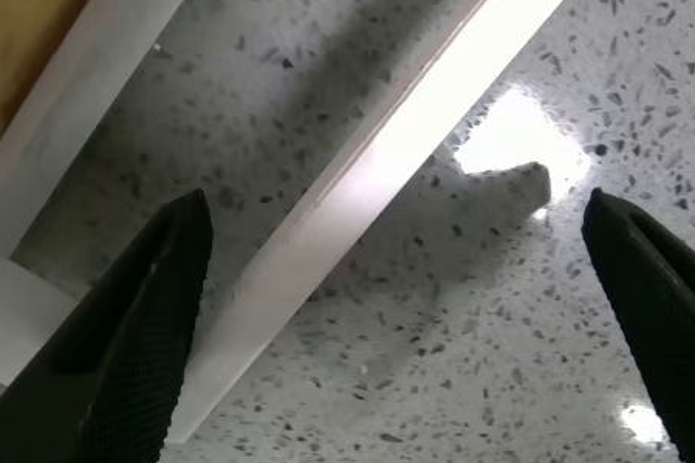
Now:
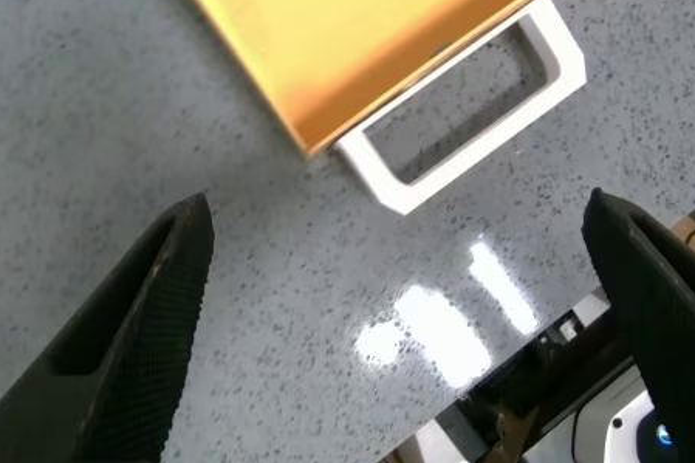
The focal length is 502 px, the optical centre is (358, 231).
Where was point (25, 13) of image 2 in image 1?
out of view
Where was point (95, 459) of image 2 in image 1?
on the gripper
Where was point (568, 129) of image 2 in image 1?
out of view
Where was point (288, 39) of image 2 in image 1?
hidden
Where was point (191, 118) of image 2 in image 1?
out of view
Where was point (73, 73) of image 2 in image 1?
out of view
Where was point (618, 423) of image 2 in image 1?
out of view
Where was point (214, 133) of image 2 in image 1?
out of view
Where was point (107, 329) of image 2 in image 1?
on the gripper
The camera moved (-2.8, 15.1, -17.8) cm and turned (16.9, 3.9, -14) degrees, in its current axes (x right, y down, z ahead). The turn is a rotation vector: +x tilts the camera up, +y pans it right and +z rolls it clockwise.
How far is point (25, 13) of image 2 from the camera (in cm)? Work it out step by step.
Match in image 1: out of view, so can't triangulate
Depth by eye ≈ 28.6 cm
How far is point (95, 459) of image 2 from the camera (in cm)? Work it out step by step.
Match in image 1: it moves with the camera, so can't triangulate
Depth by eye ≈ 6.6 cm
